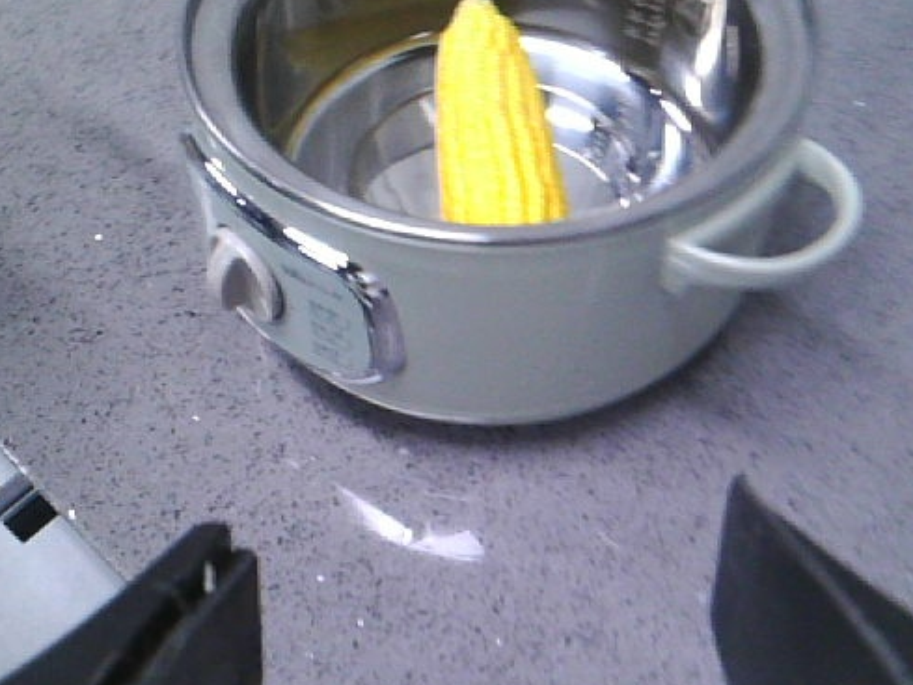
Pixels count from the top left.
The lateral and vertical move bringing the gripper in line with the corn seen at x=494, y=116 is 0.8 cm to the right and 2.1 cm up.
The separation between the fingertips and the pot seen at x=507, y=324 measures 19.7 cm.
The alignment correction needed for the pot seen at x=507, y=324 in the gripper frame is 1.1 cm to the right and 3.6 cm down.
